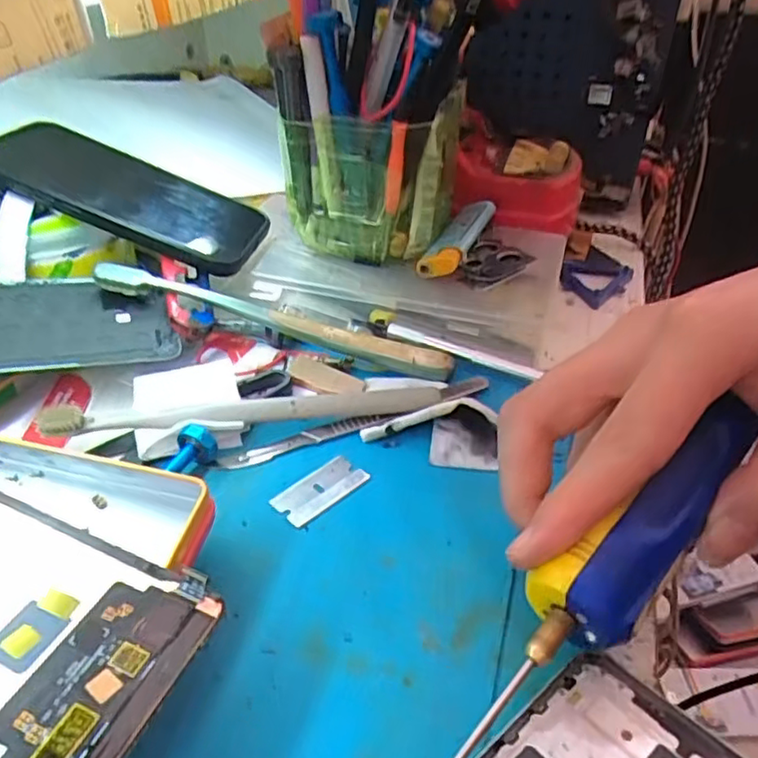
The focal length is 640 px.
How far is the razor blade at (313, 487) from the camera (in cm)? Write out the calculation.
Opposite edges: (288, 521), (361, 469)
Real size parallel to the image plane ≈ 3.7 cm
Size in pixels = √((361 - 288)² + (521 - 469)²) = 90 px
Distance = focal length × real size / size in pixels = 640 × 3.7 / 90 = 26.3 cm
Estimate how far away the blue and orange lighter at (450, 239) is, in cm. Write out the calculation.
Opposite edges: (490, 201), (426, 278)
Real size parallel to the image plane ≈ 5.7 cm
Size in pixels = √((490 - 426)² + (278 - 201)²) = 100 px
Distance = focal length × real size / size in pixels = 640 × 5.7 / 100 = 36.5 cm
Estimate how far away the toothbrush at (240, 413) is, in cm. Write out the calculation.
Opposite edges: (37, 420), (438, 401)
Real size parallel to the image plane ≈ 17.7 cm
Size in pixels = √((438 - 37)² + (420 - 401)²) = 401 px
Distance = focal length × real size / size in pixels = 640 × 17.7 / 401 = 28.2 cm
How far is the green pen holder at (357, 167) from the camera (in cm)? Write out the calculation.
Opposite edges: (283, 173), (454, 173)
Real size parallel to the image plane ≈ 9.6 cm
Size in pixels = 454 - 283 = 171 px
Distance = focal length × real size / size in pixels = 640 × 9.6 / 171 = 35.9 cm
